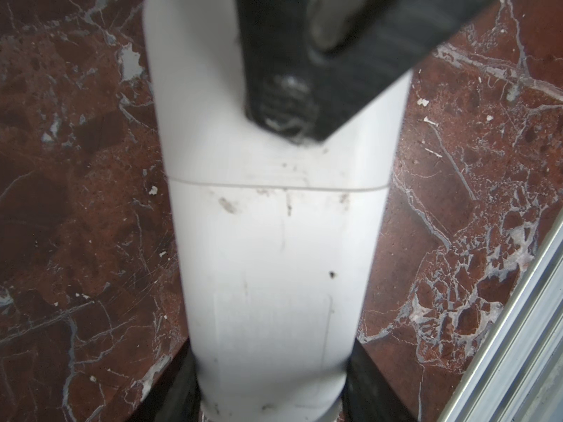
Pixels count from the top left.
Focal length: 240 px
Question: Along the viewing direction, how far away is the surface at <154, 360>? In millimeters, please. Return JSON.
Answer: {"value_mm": 174}

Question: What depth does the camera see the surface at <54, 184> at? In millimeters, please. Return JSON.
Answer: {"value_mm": 153}

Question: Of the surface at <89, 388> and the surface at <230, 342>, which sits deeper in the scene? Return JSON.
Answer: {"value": "surface at <89, 388>"}

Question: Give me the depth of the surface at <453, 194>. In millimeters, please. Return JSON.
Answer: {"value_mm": 190}

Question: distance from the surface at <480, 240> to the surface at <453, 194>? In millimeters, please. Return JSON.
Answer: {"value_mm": 45}

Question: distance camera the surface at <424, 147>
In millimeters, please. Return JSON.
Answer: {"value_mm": 183}

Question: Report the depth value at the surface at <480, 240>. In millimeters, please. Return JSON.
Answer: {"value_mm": 197}

